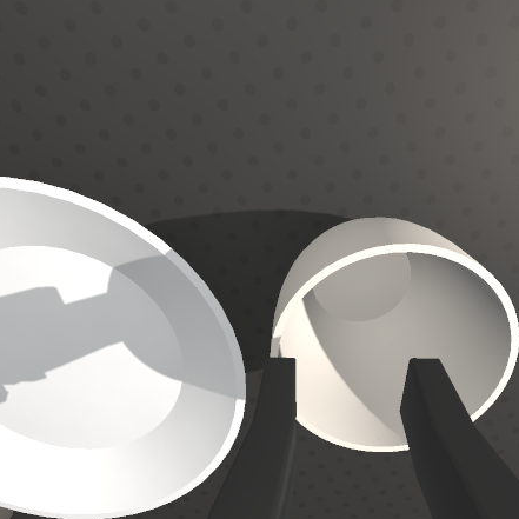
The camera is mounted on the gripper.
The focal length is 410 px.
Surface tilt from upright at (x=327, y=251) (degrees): 2
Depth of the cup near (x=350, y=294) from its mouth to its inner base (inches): 3
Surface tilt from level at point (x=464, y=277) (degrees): 83
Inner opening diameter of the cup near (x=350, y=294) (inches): 3
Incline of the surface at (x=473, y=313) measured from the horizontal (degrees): 84
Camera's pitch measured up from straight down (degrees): 22
